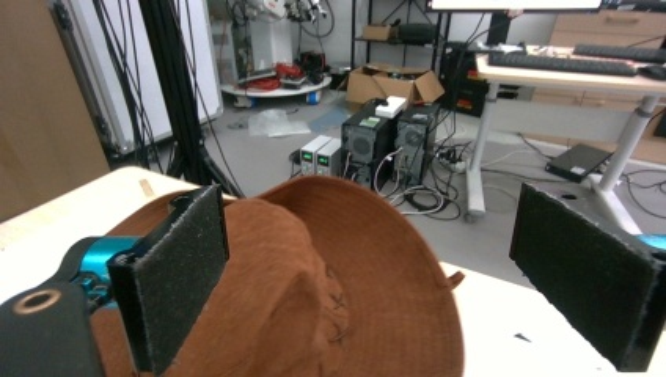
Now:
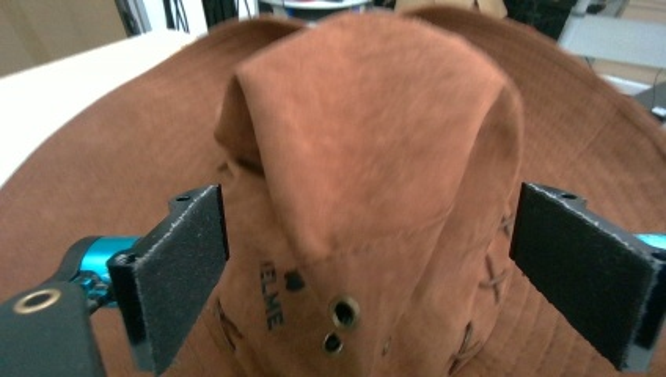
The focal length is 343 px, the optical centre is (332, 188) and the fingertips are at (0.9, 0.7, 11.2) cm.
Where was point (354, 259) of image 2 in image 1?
out of view
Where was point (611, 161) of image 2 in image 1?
[413, 283]
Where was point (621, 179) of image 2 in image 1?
[416, 297]
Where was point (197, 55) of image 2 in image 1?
[161, 206]
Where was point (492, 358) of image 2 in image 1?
out of view
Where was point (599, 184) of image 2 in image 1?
[405, 300]
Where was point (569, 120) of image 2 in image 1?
[394, 252]
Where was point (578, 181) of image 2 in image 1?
[394, 298]
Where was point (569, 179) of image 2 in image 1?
[390, 297]
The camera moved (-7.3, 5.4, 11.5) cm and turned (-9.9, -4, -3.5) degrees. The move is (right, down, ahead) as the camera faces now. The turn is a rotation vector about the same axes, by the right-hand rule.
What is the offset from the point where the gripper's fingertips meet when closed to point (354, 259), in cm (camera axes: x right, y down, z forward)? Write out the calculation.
In image 1: out of view, so can't triangulate
Estimated depth ≈ 9.9 cm
Right of the camera = (x − centre x) × depth ÷ focal length = (354 − 332) × 9.9 ÷ 343 = 0.6 cm
Down from the camera = (y − centre y) × depth ÷ focal length = (259 − 188) × 9.9 ÷ 343 = 2.0 cm
Offset = (right, down, depth) − fingertips = (0.6, 2.0, 9.9) − (0.9, 0.7, 11.2) = (-0.3, 1.3, -1.3) cm
Between the fingers? yes
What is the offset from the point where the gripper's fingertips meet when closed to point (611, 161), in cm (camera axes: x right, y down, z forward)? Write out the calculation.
In image 1: (413, 283)
Lens distortion: small
Corrected for the turn = (413, 283) rotated by (9.9, 4, 3.5) degrees = (431, 228)
Disparity in x = 431 − 611 = -180 px
Pixels from centre = 431 − 332 = 99 px
Depth = (focal length × move right − pixels from centre × move ahead) ÷ disparity = (343 × (-7.3) − 99 × 11.5) ÷ (-180) = (-2503.9 − 1138.5) ÷ (-180) = -3642.4 ÷ (-180) = 20.2 cm
Right of the camera ≈ 16.7 cm
Down from the camera ≈ -1.6 cm
Offset = (right, down, depth) − fingertips = (16.7, -1.6, 20.2) − (0.9, 0.7, 11.2) = (15.8, -2.3, 9.0) cm
Between the fingers? no
